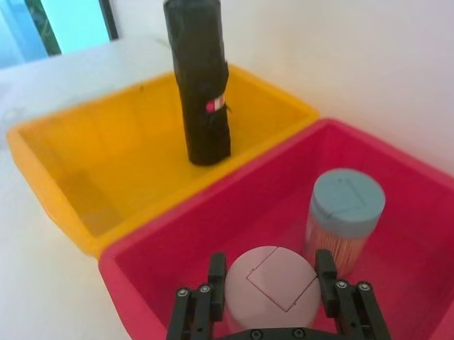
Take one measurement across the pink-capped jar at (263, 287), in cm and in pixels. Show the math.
Physical span ≈ 4.6 cm
Edges: (225, 289), (319, 285)
Apparent span = √((319 − 225)² + (289 − 285)²) = 94 px
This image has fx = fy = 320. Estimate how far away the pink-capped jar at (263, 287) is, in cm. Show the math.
Depth = focal length × physical span ÷ apparent span = 320 × 4.6 ÷ 94 = 15.7 cm
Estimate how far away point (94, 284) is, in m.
0.241
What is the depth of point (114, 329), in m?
0.222
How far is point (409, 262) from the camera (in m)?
0.260
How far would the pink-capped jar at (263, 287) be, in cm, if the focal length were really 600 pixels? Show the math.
Depth = focal length × physical span ÷ apparent span = 600 × 4.6 ÷ 94 = 29.4 cm
